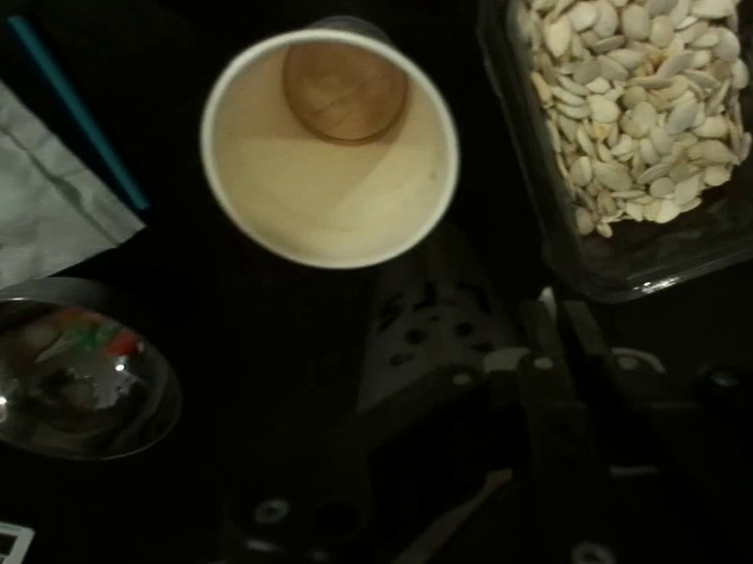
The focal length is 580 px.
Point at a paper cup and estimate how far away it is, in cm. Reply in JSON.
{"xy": [336, 204], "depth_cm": 25.7}
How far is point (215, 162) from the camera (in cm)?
20.0
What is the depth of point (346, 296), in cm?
37.1
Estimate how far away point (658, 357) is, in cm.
43.2
